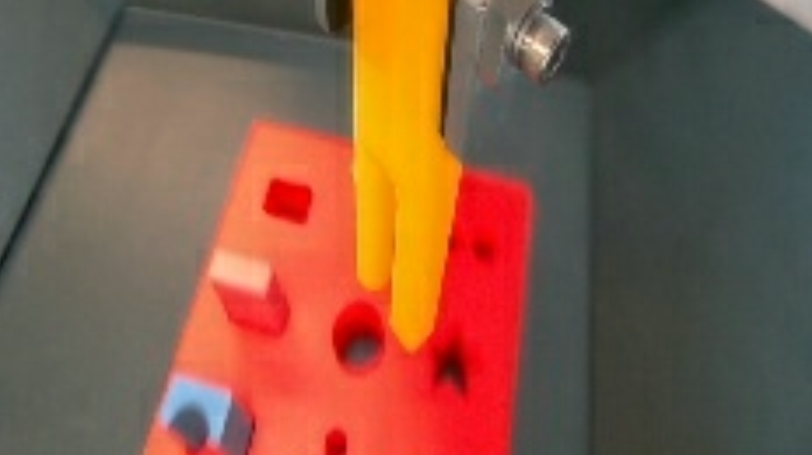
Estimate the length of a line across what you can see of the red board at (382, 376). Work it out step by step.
Physical size ≈ 22.6 cm
Edges: (187, 331), (511, 407)
Apparent size = √((511 - 187)² + (407 - 331)²) = 333 px
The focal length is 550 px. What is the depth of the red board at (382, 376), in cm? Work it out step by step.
Depth = focal length · physical size / apparent size = 550 · 22.6 / 333 = 37.3 cm
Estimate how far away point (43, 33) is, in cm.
52.6
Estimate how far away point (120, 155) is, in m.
0.51
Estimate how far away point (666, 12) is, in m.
0.47
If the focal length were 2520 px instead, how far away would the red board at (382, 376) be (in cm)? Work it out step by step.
Depth = focal length · physical size / apparent size = 2520 · 22.6 / 333 = 171.0 cm
